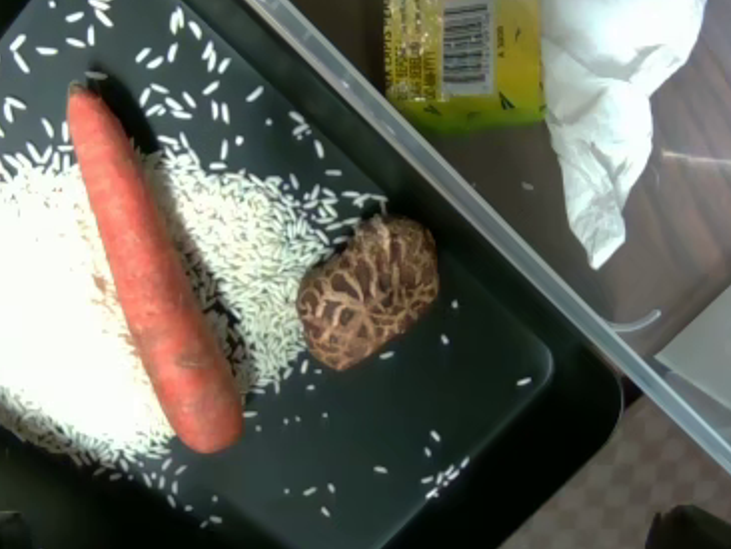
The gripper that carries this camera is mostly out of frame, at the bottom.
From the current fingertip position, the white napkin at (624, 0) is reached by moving 0.094 meters to the right, 0.072 meters up and 0.172 meters forward.
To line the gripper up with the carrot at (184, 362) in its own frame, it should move 0.056 meters to the left and 0.044 meters down.
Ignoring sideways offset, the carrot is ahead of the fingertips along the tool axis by 0.127 meters.
